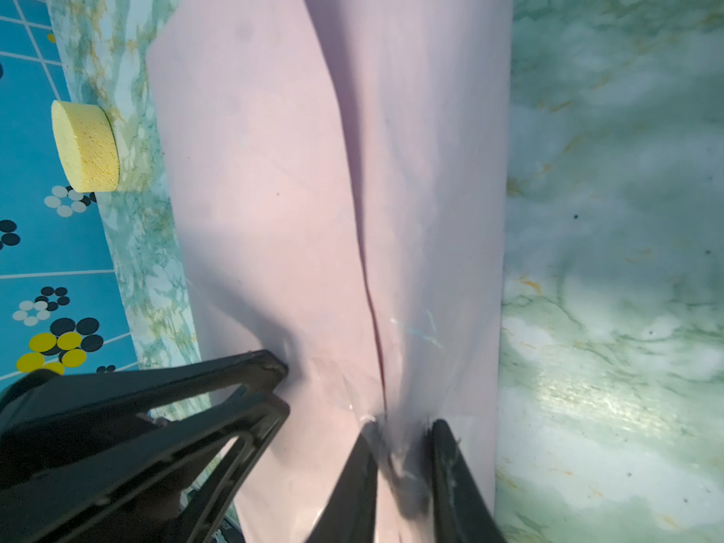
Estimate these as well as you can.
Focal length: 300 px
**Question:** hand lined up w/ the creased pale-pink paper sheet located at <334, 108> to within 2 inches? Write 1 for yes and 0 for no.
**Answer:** 0

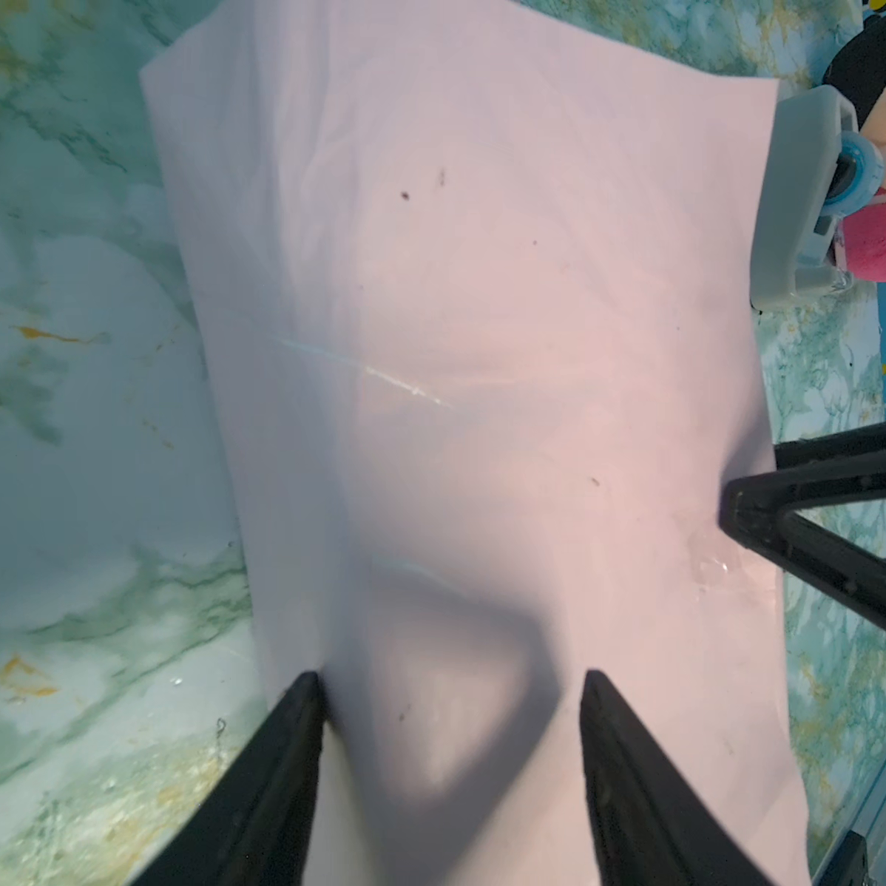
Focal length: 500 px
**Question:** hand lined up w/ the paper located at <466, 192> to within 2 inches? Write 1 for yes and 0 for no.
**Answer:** 0

